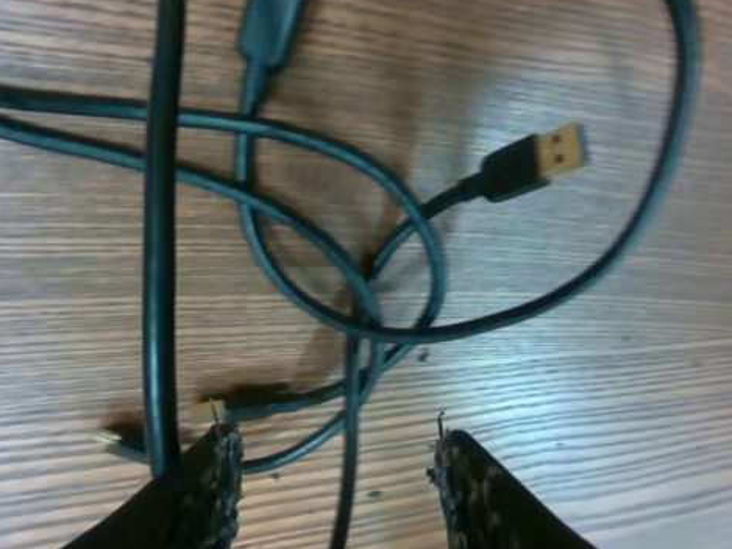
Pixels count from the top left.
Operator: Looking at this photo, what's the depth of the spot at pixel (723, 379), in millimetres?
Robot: Approximately 297 mm.
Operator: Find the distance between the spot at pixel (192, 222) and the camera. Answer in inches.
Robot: Close to 6.3 in.
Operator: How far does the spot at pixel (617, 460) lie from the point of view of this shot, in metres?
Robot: I'd estimate 0.294 m.
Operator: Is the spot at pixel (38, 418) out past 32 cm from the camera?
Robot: no
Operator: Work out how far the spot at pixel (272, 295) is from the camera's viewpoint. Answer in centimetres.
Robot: Roughly 17.8 cm.
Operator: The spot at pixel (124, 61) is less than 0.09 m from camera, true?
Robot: no
